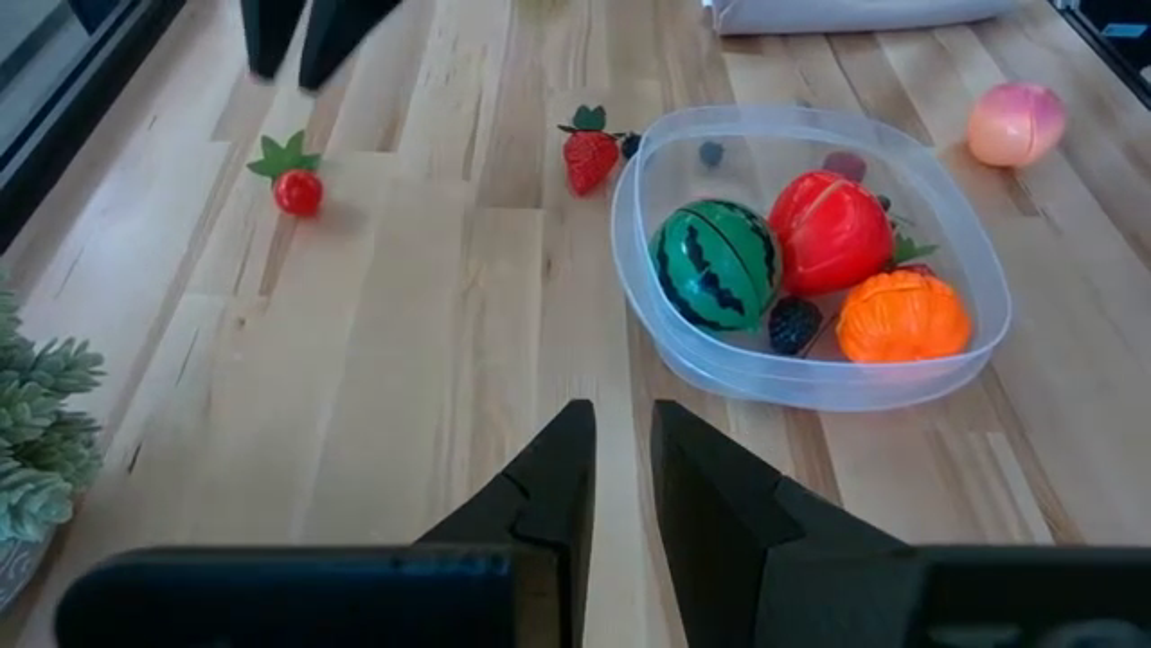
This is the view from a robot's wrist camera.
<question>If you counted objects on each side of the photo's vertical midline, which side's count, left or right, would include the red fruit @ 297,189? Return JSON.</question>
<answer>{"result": "left"}</answer>
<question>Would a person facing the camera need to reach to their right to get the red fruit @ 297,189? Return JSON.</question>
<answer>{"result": "yes"}</answer>
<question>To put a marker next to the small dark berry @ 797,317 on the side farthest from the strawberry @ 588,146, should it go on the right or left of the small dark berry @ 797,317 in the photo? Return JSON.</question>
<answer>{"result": "right"}</answer>
